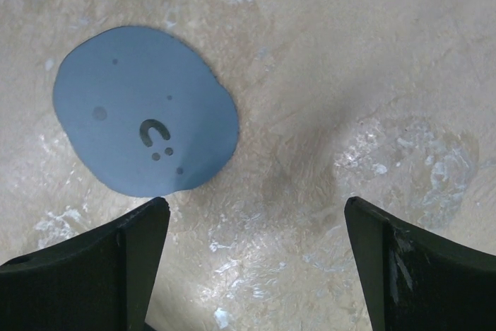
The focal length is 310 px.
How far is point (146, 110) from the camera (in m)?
0.15
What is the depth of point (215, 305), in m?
0.19
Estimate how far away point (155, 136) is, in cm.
15.6
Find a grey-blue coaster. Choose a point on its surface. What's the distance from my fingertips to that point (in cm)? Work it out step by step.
Where the fingertips would meet: at (256, 202), depth ≈ 15.0 cm
Grey-blue coaster: at (145, 107), depth ≈ 15.2 cm
Ahead = object depth - fingertip depth = 15.2 - 15.0 = 0.2 cm
Right of the fingertips ≈ -5.5 cm
Down from the fingertips ≈ -4.7 cm
Distance = √(ahead² + right² + down²) = √(0.2² + (-5.5)² + (-4.7)²) = 7.2 cm
